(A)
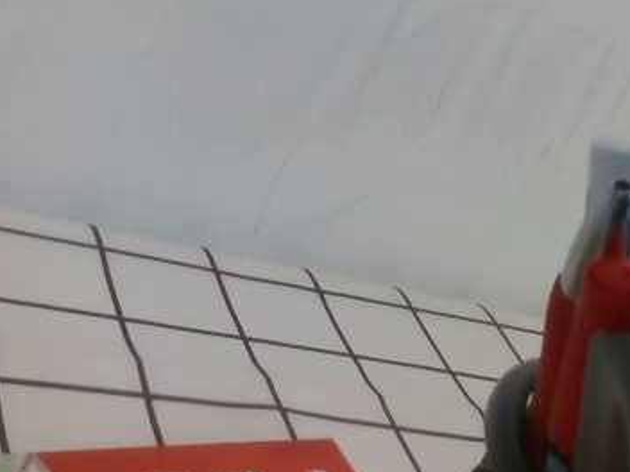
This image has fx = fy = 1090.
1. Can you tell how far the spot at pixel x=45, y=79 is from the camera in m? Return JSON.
{"answer_m": 0.369}
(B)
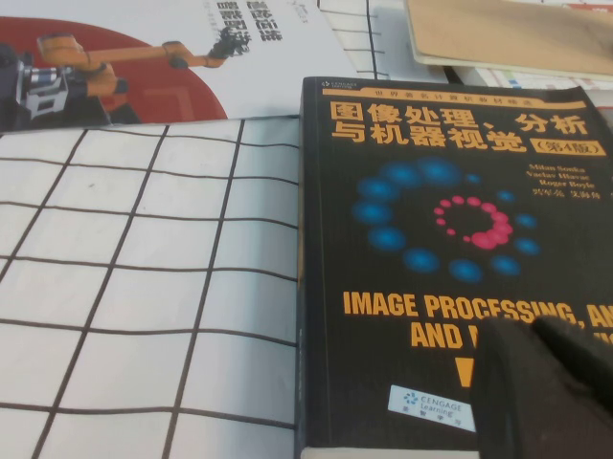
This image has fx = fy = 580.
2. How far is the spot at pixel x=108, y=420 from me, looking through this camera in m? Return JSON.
{"answer_m": 0.233}
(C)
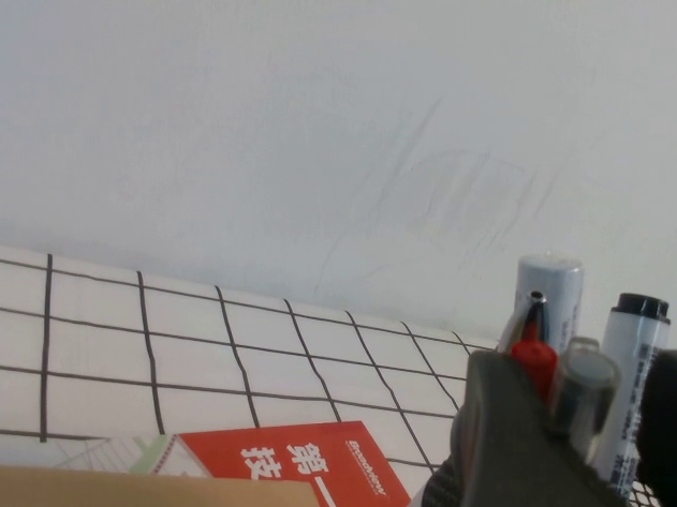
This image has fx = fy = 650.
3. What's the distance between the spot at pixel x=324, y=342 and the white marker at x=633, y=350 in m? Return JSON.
{"answer_m": 0.238}
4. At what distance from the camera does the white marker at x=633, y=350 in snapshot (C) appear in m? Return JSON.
{"answer_m": 0.170}
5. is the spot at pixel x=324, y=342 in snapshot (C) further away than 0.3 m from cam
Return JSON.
{"answer": true}
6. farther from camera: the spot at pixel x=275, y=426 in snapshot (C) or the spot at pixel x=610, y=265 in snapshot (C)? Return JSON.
{"answer": "spot at pixel x=610, y=265 in snapshot (C)"}
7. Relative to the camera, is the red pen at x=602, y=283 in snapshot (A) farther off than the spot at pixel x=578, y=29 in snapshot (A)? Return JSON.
{"answer": false}
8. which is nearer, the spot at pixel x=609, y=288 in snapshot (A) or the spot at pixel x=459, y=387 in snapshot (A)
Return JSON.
{"answer": "spot at pixel x=609, y=288 in snapshot (A)"}
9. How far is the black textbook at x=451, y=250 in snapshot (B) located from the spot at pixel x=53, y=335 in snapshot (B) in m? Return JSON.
{"answer_m": 0.185}
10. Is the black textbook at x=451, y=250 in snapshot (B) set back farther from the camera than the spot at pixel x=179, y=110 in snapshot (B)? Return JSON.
{"answer": false}
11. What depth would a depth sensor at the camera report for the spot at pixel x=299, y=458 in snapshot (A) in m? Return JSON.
{"answer_m": 0.308}
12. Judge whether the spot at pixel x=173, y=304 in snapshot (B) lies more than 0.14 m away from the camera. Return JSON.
{"answer": true}
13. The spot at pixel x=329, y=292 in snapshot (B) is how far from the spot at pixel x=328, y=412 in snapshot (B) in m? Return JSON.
{"answer_m": 0.057}
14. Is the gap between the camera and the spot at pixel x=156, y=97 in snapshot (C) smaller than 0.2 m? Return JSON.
{"answer": false}
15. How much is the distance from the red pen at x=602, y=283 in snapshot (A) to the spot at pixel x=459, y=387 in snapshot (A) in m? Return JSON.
{"answer_m": 0.291}
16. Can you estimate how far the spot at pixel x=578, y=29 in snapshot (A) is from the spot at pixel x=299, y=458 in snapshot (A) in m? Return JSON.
{"answer_m": 0.219}
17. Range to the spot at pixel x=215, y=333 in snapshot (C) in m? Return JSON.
{"answer_m": 0.351}
